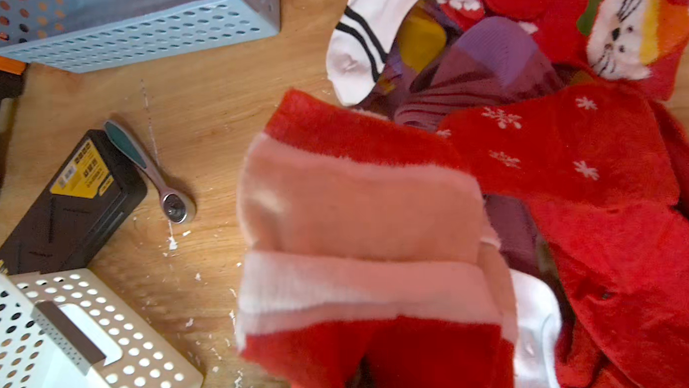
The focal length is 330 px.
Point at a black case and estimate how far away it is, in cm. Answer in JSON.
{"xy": [68, 226], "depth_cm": 36.5}
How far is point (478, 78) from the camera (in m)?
0.213
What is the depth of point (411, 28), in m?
0.244
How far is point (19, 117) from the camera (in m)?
0.434
